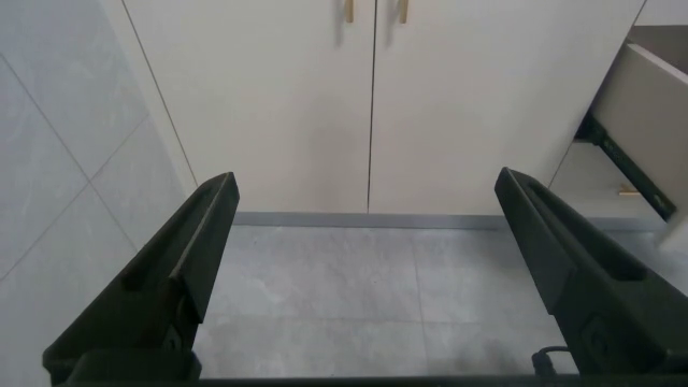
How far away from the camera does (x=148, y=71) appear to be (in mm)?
608

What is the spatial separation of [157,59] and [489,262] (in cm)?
85.2

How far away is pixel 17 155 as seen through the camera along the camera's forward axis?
0.405 metres

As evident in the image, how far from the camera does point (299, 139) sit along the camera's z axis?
709 mm

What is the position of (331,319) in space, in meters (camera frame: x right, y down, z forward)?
(-0.022, 0.275, 0.795)

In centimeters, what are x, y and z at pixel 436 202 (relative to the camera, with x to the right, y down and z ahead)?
(22.7, 1.0, 83.6)

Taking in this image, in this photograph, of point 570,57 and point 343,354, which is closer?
point 570,57

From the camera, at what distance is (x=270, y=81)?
0.620m

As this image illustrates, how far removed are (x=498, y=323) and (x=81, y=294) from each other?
2.609 ft

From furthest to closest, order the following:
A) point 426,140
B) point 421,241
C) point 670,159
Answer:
1. point 421,241
2. point 426,140
3. point 670,159

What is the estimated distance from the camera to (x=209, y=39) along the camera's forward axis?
569 millimetres

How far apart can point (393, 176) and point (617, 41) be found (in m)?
0.446

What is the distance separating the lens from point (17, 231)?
407mm

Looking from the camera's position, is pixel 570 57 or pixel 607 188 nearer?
pixel 570 57

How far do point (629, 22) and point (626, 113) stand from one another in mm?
139

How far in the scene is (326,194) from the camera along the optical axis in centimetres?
82.1

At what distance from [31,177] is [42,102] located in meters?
0.096

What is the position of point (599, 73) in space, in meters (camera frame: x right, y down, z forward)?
(0.442, -0.214, 0.594)

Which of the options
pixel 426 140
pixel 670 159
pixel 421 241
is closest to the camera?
pixel 670 159

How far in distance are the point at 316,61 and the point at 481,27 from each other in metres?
0.269

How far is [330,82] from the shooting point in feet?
2.036

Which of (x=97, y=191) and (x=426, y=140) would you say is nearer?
(x=97, y=191)

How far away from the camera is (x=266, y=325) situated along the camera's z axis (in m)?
0.784
